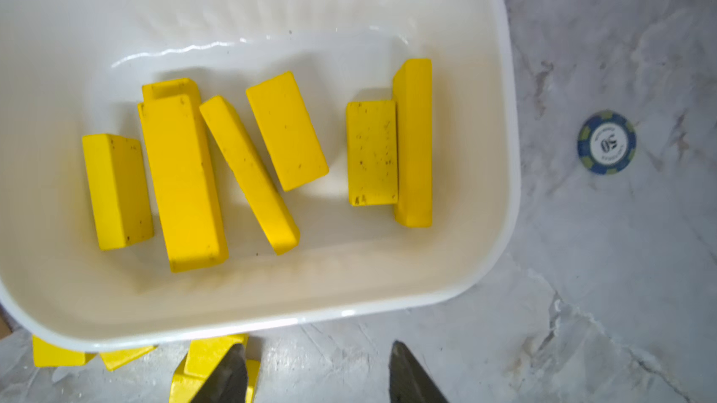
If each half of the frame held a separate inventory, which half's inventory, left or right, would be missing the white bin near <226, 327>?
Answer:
right
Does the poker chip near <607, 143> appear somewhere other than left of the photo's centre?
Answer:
yes
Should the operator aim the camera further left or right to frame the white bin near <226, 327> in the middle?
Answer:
left
